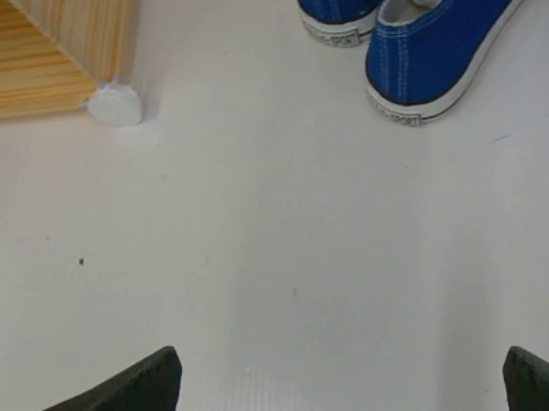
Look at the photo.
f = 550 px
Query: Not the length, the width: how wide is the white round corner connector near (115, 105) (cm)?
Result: Best guess: 4 cm.
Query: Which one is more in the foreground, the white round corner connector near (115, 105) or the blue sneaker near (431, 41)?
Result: The blue sneaker is nearer the lens.
